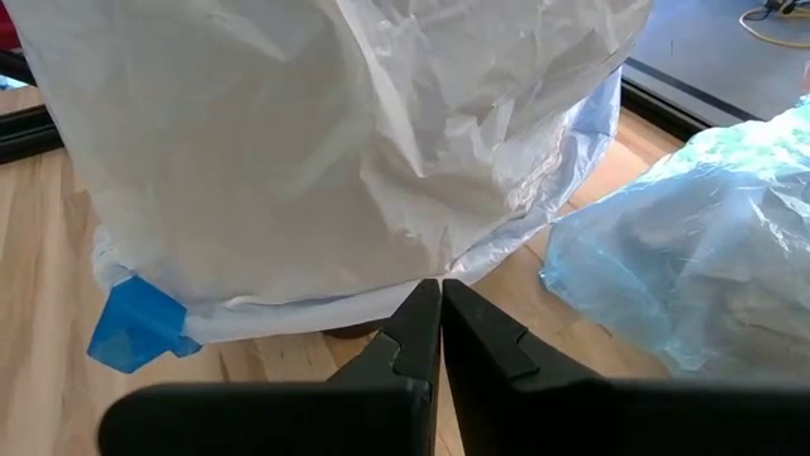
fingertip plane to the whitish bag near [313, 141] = 1.7 inches
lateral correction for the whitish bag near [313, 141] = left
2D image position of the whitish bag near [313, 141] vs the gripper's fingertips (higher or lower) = higher
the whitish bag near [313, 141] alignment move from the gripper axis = 1.6 inches left, 1.4 inches up
